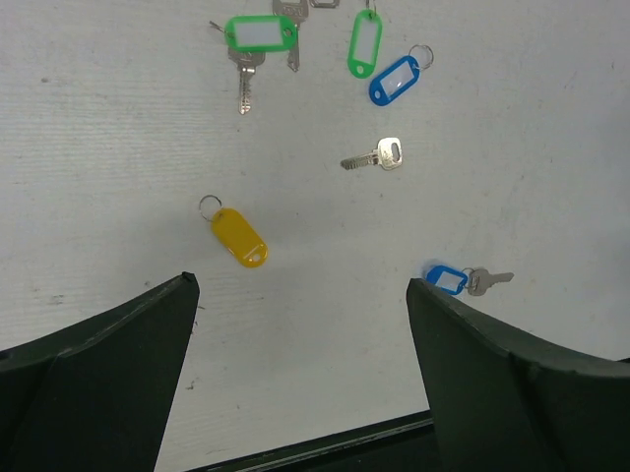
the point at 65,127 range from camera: 9.0 inches
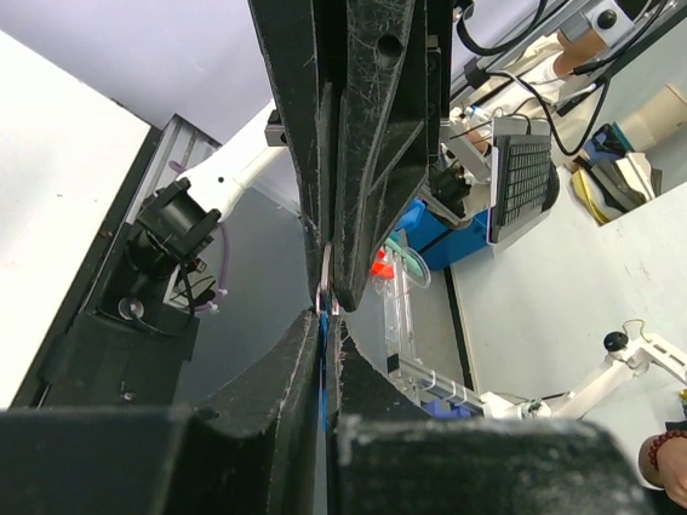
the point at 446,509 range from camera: 1.2 inches
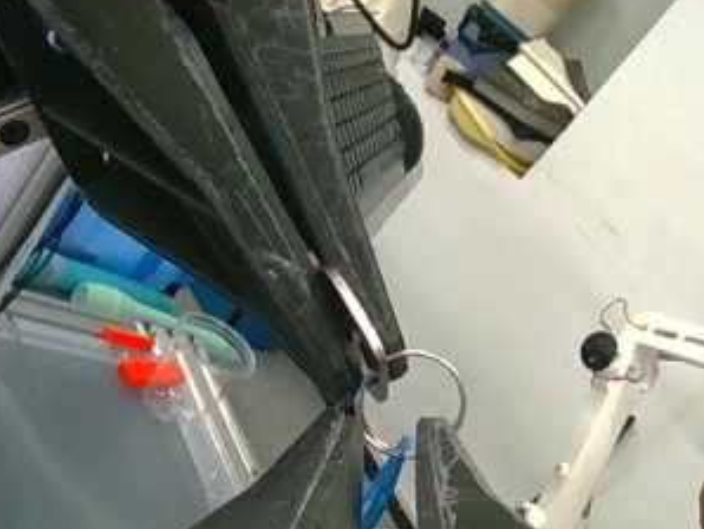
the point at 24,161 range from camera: 31.4 inches
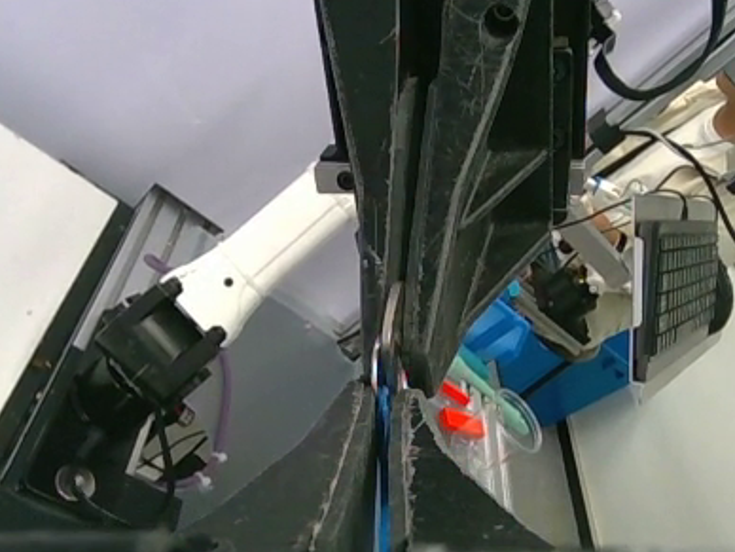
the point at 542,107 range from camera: 7.4 inches
